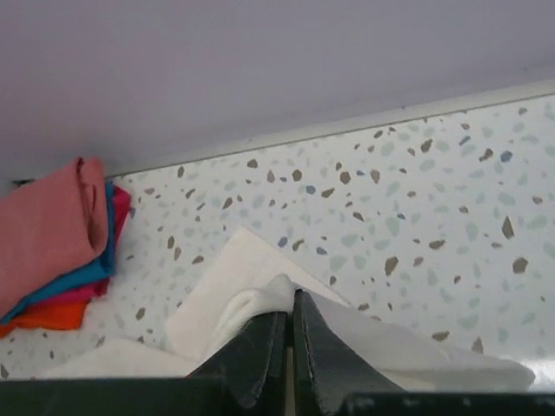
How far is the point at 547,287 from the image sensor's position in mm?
467

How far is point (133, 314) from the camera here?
67.0cm

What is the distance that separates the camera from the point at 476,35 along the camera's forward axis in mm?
523

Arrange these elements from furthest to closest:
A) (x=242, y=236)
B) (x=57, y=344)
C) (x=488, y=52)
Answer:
(x=57, y=344) > (x=242, y=236) > (x=488, y=52)

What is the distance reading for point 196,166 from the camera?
73.5cm

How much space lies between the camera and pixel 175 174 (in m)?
0.745

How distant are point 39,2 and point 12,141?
0.339 meters

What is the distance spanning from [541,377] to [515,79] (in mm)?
356

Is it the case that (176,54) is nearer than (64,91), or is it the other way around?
(176,54)

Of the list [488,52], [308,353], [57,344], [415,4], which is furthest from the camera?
[57,344]

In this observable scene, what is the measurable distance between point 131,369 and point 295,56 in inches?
18.43

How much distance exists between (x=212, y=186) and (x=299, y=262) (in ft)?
0.645

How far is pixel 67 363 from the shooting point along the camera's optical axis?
0.682 m

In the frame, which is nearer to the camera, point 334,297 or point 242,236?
point 334,297

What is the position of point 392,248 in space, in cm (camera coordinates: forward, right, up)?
(55.3, 13.9, -4.9)

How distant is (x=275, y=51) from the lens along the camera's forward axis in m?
0.565

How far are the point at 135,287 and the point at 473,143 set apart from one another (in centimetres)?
50.7

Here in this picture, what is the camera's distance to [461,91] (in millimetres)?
595

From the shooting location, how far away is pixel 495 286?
1.602 ft

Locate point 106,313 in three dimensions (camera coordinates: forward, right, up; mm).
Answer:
(690, -256, -158)

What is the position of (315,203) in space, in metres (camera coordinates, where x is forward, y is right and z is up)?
(0.621, 0.051, 0.005)

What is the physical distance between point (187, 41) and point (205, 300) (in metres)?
0.328

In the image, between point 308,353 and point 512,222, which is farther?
point 512,222
